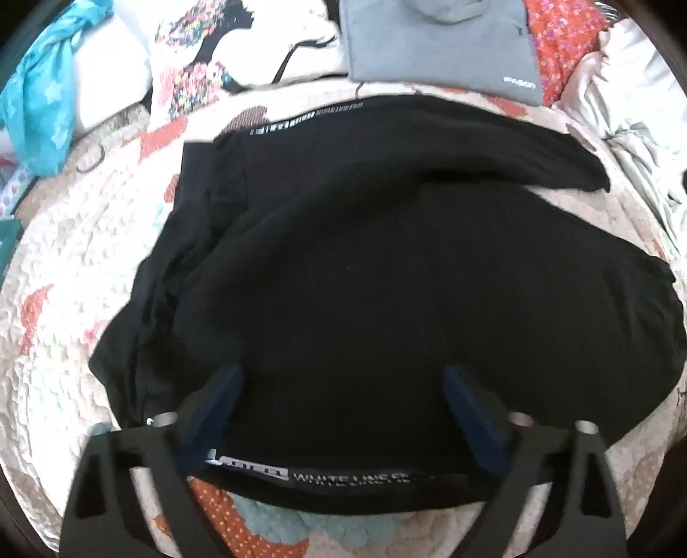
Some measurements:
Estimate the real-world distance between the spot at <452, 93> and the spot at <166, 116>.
48.0 cm
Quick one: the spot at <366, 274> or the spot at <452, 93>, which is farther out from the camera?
the spot at <452, 93>
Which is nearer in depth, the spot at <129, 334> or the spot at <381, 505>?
the spot at <381, 505>
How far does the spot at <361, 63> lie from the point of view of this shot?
30.8 cm
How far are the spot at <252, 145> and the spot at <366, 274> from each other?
20.2 cm
